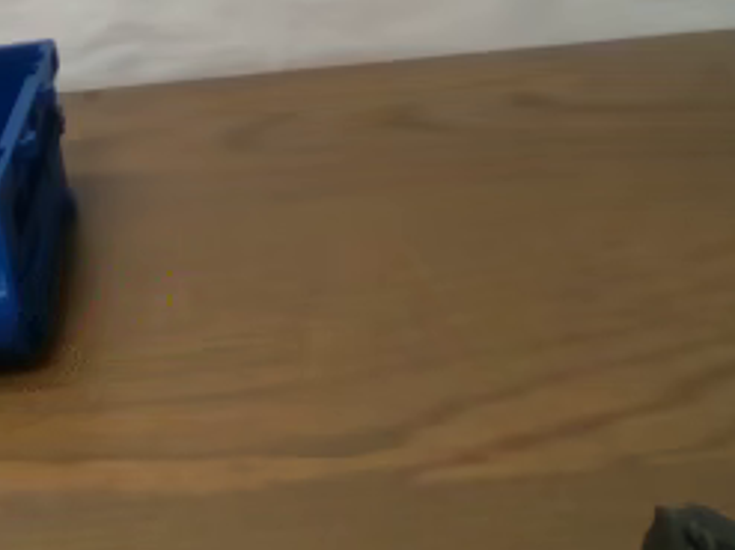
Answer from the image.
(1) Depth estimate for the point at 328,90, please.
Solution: About 0.586 meters
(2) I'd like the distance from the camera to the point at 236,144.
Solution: About 0.531 meters
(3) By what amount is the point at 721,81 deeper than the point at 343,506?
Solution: About 0.256 meters
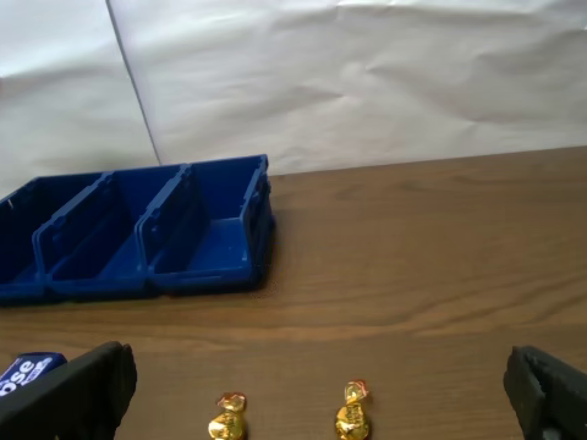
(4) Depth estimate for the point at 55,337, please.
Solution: About 0.381 meters
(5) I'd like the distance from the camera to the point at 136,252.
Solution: About 0.482 meters
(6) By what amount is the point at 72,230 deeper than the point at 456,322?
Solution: About 0.108 meters
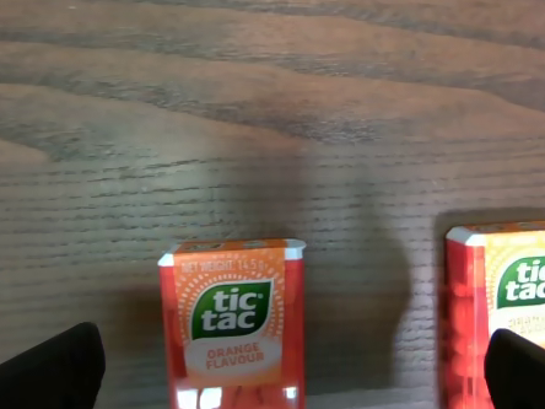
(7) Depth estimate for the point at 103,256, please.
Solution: About 0.119 meters
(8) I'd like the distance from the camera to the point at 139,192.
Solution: About 0.118 meters
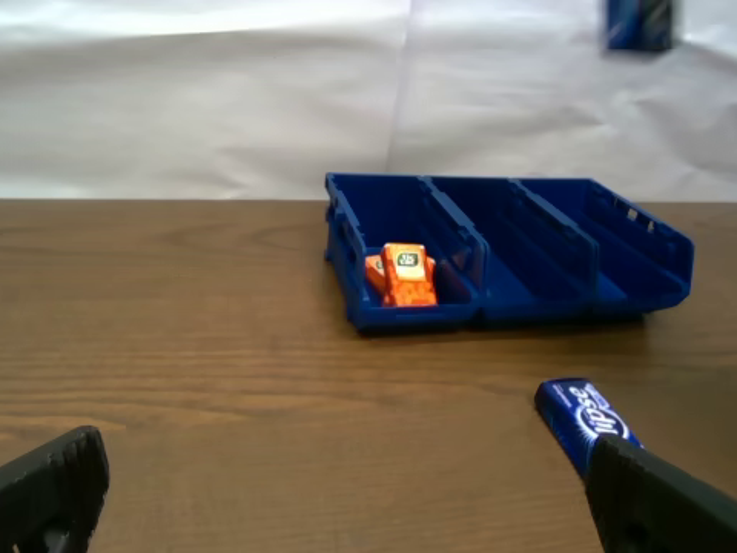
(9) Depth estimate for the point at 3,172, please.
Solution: About 0.525 meters
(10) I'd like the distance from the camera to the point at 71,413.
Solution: About 0.300 meters
